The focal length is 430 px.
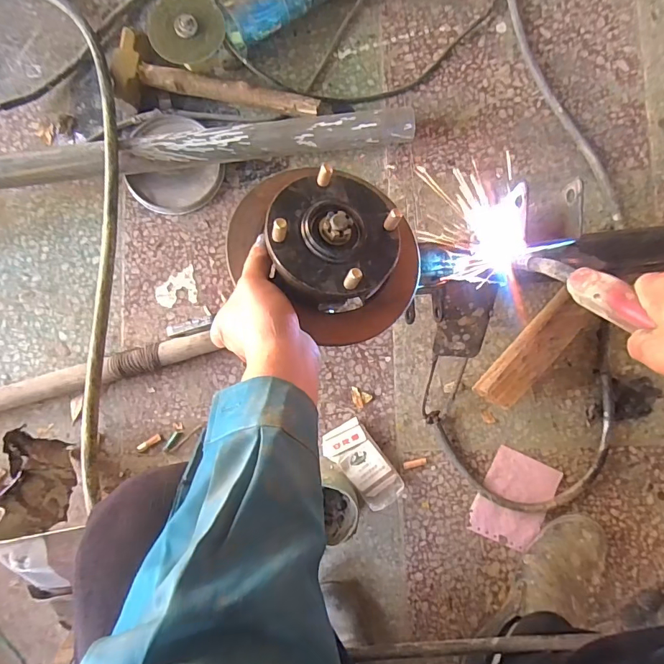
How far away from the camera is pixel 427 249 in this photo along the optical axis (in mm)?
511

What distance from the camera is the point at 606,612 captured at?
595 millimetres

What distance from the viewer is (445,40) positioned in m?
0.67

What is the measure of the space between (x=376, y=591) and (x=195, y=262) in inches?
21.50

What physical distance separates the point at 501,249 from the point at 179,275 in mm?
454

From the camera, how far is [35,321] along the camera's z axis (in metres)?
0.65

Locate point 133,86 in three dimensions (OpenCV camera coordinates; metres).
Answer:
(-0.298, -0.368, 0.639)

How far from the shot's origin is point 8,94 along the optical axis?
67.4cm

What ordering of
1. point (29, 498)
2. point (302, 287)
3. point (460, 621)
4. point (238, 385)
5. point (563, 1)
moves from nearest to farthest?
point (238, 385), point (302, 287), point (29, 498), point (460, 621), point (563, 1)

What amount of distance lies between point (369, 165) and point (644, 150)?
424 mm

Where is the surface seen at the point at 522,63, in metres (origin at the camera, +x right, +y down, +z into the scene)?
(0.299, -0.421, 0.668)

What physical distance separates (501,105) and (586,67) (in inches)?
5.98

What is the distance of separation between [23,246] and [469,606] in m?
0.85

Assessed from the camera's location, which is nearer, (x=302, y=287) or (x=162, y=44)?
(x=302, y=287)

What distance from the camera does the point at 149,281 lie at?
0.65 meters

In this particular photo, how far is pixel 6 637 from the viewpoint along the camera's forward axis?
0.61 m

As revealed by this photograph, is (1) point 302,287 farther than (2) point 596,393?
No

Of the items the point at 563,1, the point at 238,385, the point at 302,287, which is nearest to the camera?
the point at 238,385

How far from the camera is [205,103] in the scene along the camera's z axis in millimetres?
666

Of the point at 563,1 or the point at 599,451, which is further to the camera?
the point at 563,1

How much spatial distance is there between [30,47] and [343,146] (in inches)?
21.16

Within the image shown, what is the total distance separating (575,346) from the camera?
62.9cm

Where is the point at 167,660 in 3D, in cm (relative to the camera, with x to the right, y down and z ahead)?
(-7.5, 14.9, 19.3)
